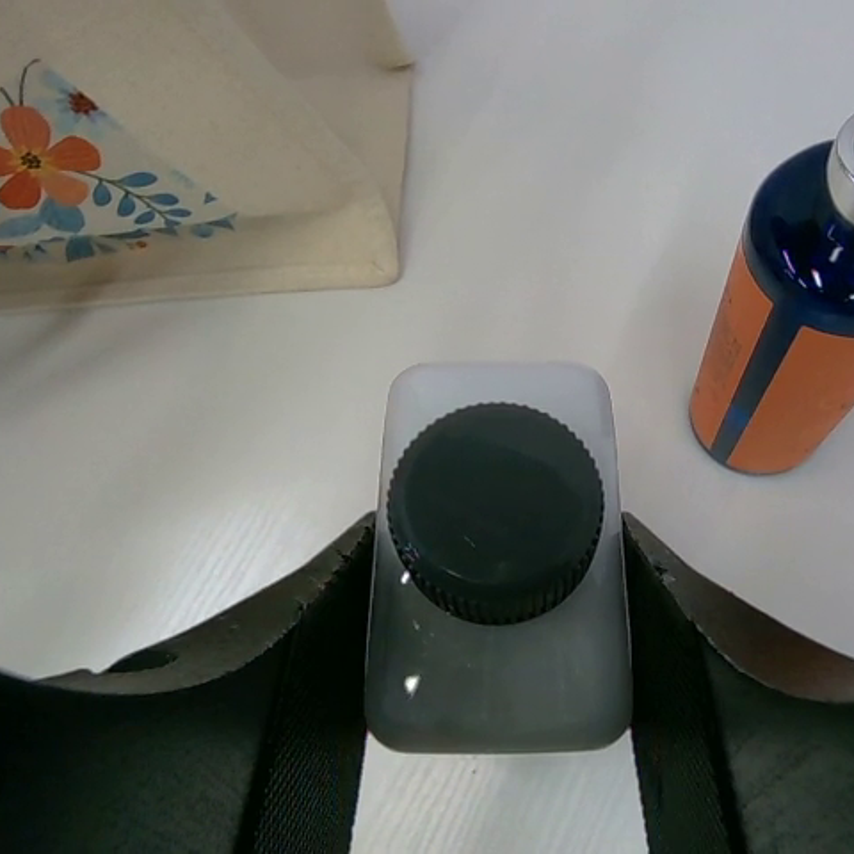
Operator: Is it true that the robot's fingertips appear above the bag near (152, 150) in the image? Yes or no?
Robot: no
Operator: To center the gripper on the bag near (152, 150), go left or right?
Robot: left
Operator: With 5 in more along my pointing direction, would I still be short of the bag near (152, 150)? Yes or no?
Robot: yes
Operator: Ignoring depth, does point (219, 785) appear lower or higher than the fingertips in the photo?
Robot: lower
